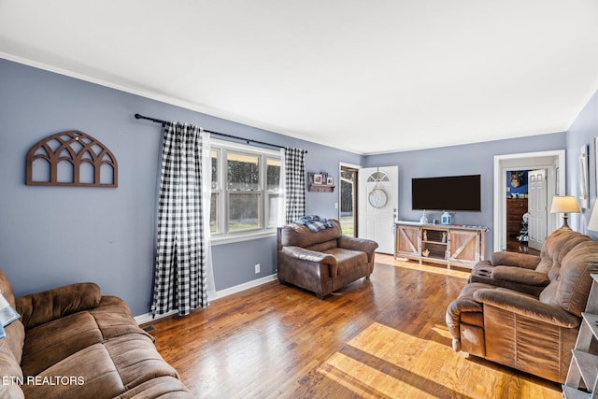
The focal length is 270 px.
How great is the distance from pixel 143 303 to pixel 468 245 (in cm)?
508

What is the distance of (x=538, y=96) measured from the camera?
2850mm

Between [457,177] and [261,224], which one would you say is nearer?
[261,224]

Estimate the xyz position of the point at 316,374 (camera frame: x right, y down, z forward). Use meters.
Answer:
(0.13, 1.32, 2.00)

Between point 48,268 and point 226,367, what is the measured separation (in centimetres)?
171

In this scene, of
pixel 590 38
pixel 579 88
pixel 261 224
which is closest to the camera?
pixel 590 38

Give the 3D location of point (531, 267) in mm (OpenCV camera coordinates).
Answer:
(2564, 753, 2928)

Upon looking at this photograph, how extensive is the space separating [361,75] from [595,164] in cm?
234

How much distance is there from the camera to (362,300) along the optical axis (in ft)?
11.2

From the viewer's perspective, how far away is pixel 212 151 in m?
3.49

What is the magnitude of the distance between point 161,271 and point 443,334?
2.92 metres

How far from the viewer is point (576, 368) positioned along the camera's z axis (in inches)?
67.2

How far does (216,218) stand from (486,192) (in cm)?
477

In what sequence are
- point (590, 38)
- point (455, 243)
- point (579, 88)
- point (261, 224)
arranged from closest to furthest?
point (590, 38) → point (579, 88) → point (261, 224) → point (455, 243)

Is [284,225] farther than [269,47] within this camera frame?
Yes

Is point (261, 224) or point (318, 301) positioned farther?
point (261, 224)

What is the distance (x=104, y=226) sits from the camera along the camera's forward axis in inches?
99.8

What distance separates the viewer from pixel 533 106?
3.14 meters

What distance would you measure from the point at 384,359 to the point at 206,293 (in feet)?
6.73

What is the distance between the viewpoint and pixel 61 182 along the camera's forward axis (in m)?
2.27

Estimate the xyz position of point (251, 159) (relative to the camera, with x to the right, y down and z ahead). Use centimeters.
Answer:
(-71, -60, 396)

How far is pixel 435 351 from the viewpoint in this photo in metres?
2.27

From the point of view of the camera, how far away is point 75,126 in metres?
2.36
